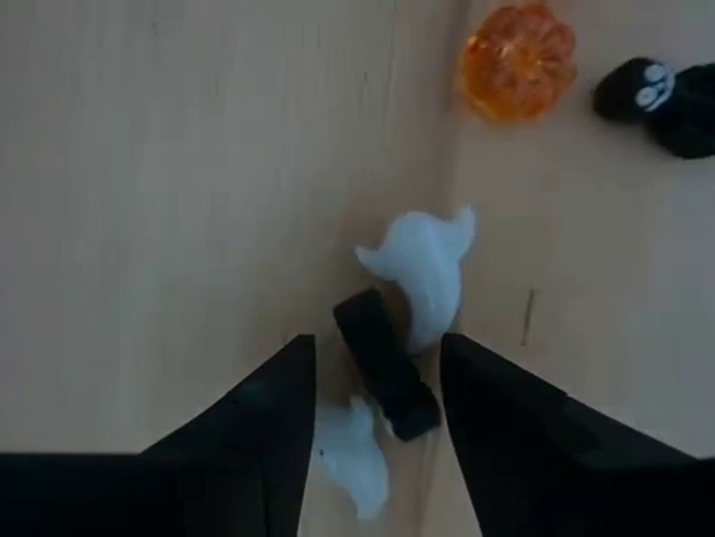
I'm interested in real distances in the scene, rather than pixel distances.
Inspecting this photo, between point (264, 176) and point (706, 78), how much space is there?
0.312 ft

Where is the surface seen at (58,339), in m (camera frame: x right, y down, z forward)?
(-0.071, 0.017, 0.111)

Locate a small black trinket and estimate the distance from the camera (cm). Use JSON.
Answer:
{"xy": [386, 366], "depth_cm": 10.4}

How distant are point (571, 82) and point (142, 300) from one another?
10.6 centimetres

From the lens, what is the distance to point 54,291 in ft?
0.36

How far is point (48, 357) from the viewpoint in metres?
0.11

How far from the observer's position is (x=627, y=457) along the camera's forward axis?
5.9cm

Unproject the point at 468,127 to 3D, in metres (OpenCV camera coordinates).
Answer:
(0.025, -0.031, 0.110)

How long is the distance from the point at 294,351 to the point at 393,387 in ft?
0.08

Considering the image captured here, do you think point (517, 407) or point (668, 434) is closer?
point (517, 407)

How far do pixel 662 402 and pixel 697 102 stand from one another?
0.216ft

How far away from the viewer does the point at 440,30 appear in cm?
10.9

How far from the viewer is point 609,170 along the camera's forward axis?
0.11m

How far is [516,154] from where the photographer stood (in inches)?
4.37

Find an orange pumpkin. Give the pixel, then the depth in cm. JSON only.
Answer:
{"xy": [516, 60], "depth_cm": 10.3}

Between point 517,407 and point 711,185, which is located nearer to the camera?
point 517,407

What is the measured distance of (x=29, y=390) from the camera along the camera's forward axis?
112 millimetres

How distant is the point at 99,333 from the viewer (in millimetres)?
111
